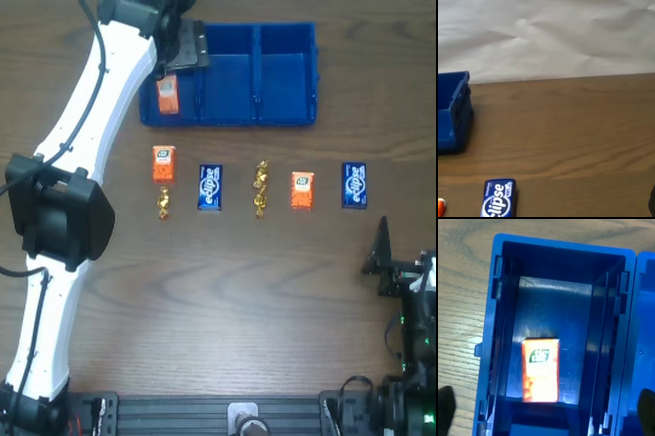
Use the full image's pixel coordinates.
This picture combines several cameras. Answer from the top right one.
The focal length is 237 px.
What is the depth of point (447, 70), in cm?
57.3
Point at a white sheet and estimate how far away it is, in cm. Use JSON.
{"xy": [551, 22], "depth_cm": 53.1}
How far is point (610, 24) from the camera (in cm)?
54.9
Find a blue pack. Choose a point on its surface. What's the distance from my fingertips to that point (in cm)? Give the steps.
Where the fingertips would meet: at (543, 183), depth ≈ 9.9 cm
Blue pack: at (495, 209), depth ≈ 26.2 cm
Ahead = object depth - fingertip depth = 26.2 - 9.9 = 16.3 cm
Right of the fingertips ≈ -5.2 cm
Down from the fingertips ≈ 7.9 cm
Straight-line distance = √(ahead² + right² + down²) = √(16.3² + (-5.2)² + 7.9²) = 18.8 cm
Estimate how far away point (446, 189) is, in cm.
31.4
